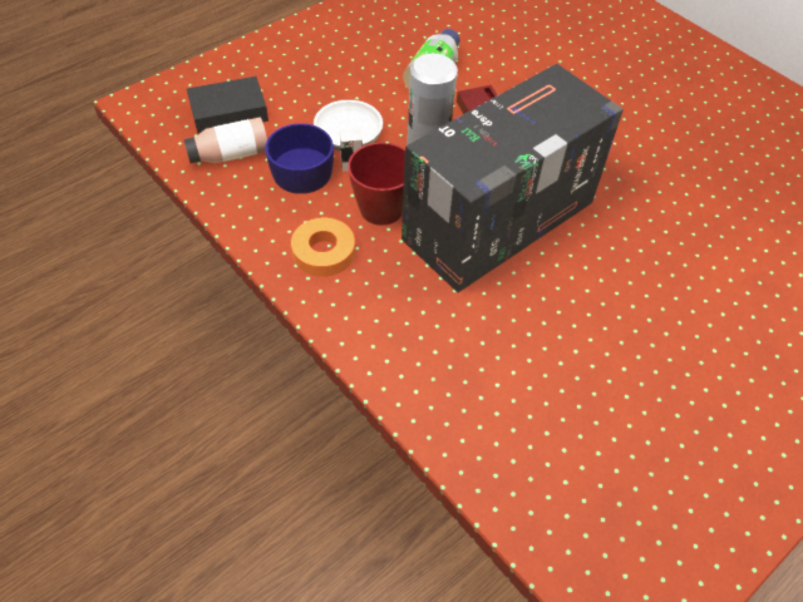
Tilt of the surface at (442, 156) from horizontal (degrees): 0
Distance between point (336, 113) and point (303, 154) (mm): 92
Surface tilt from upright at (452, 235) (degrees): 0
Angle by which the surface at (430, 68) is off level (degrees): 0
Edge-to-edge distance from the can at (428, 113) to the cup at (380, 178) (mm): 47
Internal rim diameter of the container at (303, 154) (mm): 75
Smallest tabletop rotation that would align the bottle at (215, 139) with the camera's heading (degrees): 68
